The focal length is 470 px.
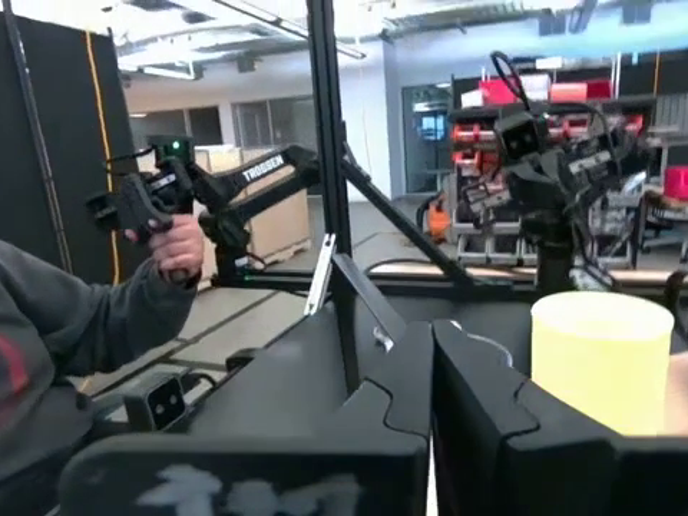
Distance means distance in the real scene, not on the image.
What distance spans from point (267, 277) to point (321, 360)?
1.163 feet

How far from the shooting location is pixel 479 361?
79mm

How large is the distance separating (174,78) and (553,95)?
410.5cm

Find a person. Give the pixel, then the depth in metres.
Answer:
(9,374), 0.520 metres

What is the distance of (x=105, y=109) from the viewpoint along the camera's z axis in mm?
2288

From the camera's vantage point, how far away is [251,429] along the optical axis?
0.440 m

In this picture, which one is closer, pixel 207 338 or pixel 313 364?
pixel 313 364

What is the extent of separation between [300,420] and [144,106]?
515.0 centimetres

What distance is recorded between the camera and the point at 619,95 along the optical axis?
3378 millimetres

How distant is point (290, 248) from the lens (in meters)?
4.017

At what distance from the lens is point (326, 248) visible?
778 millimetres

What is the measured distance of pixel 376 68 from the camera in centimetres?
481.6

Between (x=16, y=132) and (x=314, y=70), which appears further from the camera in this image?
(x=16, y=132)

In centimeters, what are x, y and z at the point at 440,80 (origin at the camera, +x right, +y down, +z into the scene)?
(98.2, -178.5, 460.8)

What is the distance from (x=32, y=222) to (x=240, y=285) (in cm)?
157.3

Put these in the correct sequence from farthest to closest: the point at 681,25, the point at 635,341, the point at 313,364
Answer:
the point at 681,25 > the point at 313,364 > the point at 635,341

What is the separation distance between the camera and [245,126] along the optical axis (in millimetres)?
4864

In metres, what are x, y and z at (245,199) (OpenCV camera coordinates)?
(-0.173, -0.104, 0.846)
